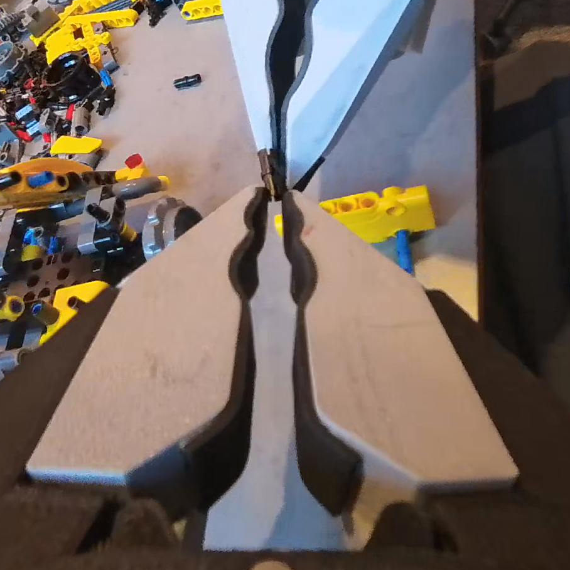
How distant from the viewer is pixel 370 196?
0.178 meters

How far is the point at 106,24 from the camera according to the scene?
13.52 inches

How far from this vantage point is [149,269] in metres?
0.100

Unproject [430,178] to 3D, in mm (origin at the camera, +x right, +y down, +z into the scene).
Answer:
(59, -44, 200)

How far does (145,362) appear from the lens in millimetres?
81

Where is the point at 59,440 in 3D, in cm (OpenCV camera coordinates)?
(-3.0, 2.0, 7.0)

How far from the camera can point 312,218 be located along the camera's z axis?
0.115 metres

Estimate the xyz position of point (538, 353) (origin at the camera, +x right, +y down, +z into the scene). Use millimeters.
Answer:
(123, 31, 251)

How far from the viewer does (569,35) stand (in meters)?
0.970

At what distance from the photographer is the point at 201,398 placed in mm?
76

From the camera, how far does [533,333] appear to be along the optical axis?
255mm

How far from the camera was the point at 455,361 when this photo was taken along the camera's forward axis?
0.082 m
